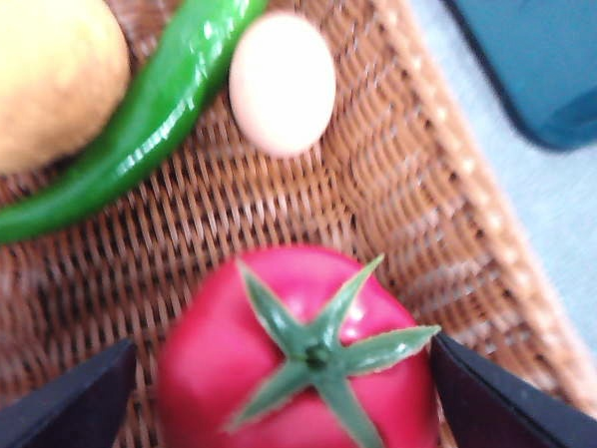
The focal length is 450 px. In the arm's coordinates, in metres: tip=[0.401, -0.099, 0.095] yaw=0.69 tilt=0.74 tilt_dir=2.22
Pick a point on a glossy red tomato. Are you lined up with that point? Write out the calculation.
Glossy red tomato: pixel (298, 369)
Spot straight below the gripper: (288, 348)
Error right in the image ≈ 0.002 m
Error up in the image ≈ -0.007 m
Image right, in the arm's axes = (cos(yaw), sin(yaw)) = (cos(0.69), sin(0.69)) = (0.771, 0.637)
Image up, in the arm's axes = (-sin(yaw), cos(yaw)) = (-0.637, 0.771)
Move = error right × image right + error up × image up = 0.002 × (0.771, 0.637) + (-0.007) × (-0.637, 0.771) = (0.006, -0.004) m
Goal = tip + move = (0.401, -0.099) + (0.006, -0.004) = (0.407, -0.103) m
Distance to move = √(0.006² + (-0.004)²) = 0.007 m
Lined up (within 0.02 m)? 0.007 < 0.02, so yes
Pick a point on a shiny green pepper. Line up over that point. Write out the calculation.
Shiny green pepper: pixel (128, 129)
Spot straight below the gripper: (288, 348)
Error right in the image ≈ -0.062 m
Error up in the image ≈ 0.090 m
Image right, in the arm's axes = (cos(yaw), sin(yaw)) = (cos(0.69), sin(0.69)) = (0.771, 0.637)
Image up, in the arm's axes = (-sin(yaw), cos(yaw)) = (-0.637, 0.771)
Move = error right × image right + error up × image up = -0.062 × (0.771, 0.637) + 0.090 × (-0.637, 0.771) = (-0.105, 0.030) m
Goal = tip + move = (0.401, -0.099) + (-0.105, 0.030) = (0.296, -0.069) m
Distance to move = √((-0.105)² + 0.030²) = 0.109 m
Already lined up (within 0.02 m)? 0.109 ≥ 0.02, so no
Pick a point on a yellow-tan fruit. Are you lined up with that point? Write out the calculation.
Yellow-tan fruit: pixel (32, 80)
Spot straight below the gripper: (288, 348)
Error right in the image ≈ -0.080 m
Error up in the image ≈ 0.081 m
Image right, in the arm's axes = (cos(yaw), sin(yaw)) = (cos(0.69), sin(0.69)) = (0.771, 0.637)
Image up, in the arm's axes = (-sin(yaw), cos(yaw)) = (-0.637, 0.771)
Move = error right × image right + error up × image up = -0.080 × (0.771, 0.637) + 0.081 × (-0.637, 0.771) = (-0.113, 0.011) m
Goal = tip + move = (0.401, -0.099) + (-0.113, 0.011) = (0.288, -0.088) m
Distance to move = √((-0.113)² + 0.011²) = 0.114 m
Lined up (within 0.02 m)? 0.114 ≥ 0.02, so no
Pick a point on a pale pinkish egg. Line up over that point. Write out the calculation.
Pale pinkish egg: pixel (284, 82)
Spot straight below the gripper: (288, 348)
Error right in the image ≈ 0.000 m
Error up in the image ≈ 0.104 m
Image right, in the arm's axes = (cos(yaw), sin(yaw)) = (cos(0.69), sin(0.69)) = (0.771, 0.637)
Image up, in the arm's axes = (-sin(yaw), cos(yaw)) = (-0.637, 0.771)
Move = error right × image right + error up × image up = 0.000 × (0.771, 0.637) + 0.104 × (-0.637, 0.771) = (-0.066, 0.080) m
Goal = tip + move = (0.401, -0.099) + (-0.066, 0.080) = (0.335, -0.019) m
Distance to move = √((-0.066)² + 0.080²) = 0.104 m
Already lined up (within 0.02 m)? 0.104 ≥ 0.02, so no
